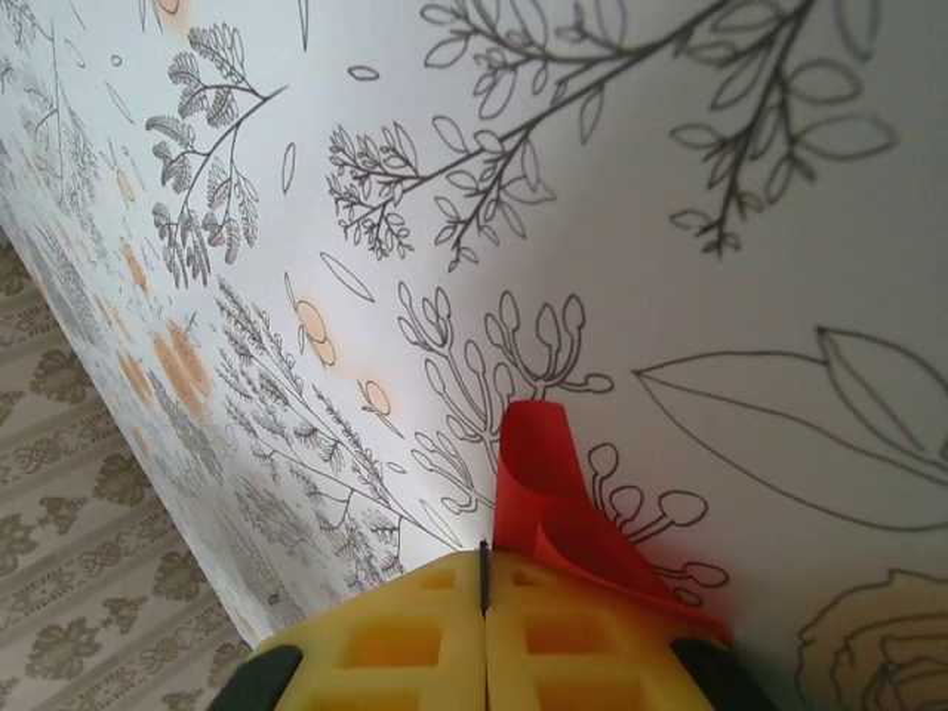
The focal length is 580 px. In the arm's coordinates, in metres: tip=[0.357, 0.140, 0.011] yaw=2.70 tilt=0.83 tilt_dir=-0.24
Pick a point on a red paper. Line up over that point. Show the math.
Red paper: pixel (548, 522)
Going straight down, the gripper lands at: (499, 563)
Offset right in the picture ≈ 0.010 m
Offset up in the picture ≈ 0.020 m
Picture right, in the arm's axes = (cos(yaw), sin(yaw)) = (cos(2.70), sin(2.70)) = (-0.904, 0.427)
Picture up, in the arm's axes = (-sin(yaw), cos(yaw)) = (-0.427, -0.904)
Move = offset right * picture right + offset up * picture up = 0.010 * (-0.904, 0.427) + 0.020 * (-0.427, -0.904) = (-0.018, -0.014) m
New position = tip + move = (0.357, 0.140) + (-0.018, -0.014) = (0.339, 0.126) m
Distance to move = sqrt((-0.018)^2 + (-0.014)^2) = 0.023 m
Lined up to begin with (within 0.02 m)? 0.023 >= 0.02, so no
